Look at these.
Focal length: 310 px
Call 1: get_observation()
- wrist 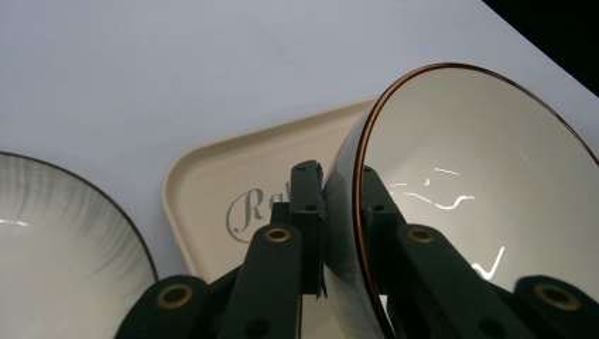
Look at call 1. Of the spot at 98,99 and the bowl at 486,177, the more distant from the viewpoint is the spot at 98,99.
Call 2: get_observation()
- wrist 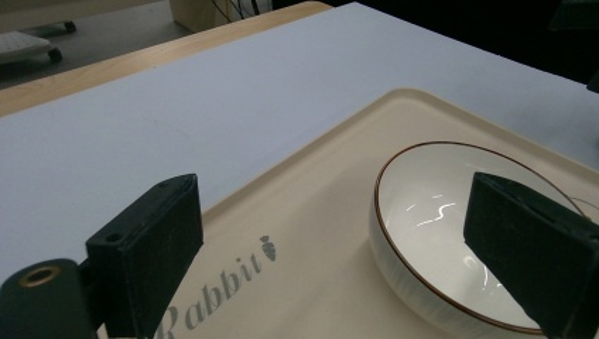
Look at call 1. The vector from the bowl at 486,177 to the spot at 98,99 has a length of 23.1 cm.
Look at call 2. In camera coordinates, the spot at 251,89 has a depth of 34.6 cm.
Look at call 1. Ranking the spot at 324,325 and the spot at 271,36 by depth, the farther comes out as the spot at 271,36.
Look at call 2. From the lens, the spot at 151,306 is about 6.7 cm away.
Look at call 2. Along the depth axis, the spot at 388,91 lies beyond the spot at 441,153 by 13.7 cm.
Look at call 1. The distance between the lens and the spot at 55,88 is 20.1 cm.
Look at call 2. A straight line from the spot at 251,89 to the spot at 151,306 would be 30.4 cm long.
